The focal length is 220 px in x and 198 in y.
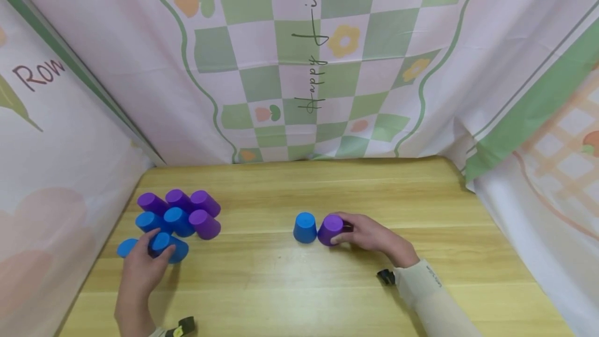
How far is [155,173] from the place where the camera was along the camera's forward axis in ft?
2.428

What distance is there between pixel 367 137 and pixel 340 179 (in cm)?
15.9

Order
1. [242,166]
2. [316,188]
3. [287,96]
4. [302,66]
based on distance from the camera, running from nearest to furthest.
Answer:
1. [302,66]
2. [287,96]
3. [316,188]
4. [242,166]

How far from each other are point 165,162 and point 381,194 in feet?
2.270

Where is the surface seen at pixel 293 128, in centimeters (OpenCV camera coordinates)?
(1.4, -12.3, 61.4)

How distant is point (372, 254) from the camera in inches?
20.80

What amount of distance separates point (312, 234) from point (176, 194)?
1.194 feet

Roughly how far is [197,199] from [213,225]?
8.5 cm

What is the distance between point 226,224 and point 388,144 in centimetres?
51.3

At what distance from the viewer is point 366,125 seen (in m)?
0.626

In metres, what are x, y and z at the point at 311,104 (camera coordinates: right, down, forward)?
(0.056, -0.173, 0.540)

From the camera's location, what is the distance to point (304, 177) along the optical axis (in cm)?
69.6

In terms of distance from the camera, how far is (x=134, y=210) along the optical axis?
0.643 meters

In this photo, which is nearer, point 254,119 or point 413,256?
point 413,256

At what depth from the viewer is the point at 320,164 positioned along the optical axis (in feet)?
2.433

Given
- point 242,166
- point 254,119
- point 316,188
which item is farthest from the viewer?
point 242,166

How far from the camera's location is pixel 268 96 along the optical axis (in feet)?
1.728

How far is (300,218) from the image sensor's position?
0.511m

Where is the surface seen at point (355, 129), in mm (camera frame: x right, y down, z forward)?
(192, -125, 640)

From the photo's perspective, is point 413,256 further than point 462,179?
No

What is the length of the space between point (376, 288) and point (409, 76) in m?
0.518

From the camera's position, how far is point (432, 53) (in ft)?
1.485
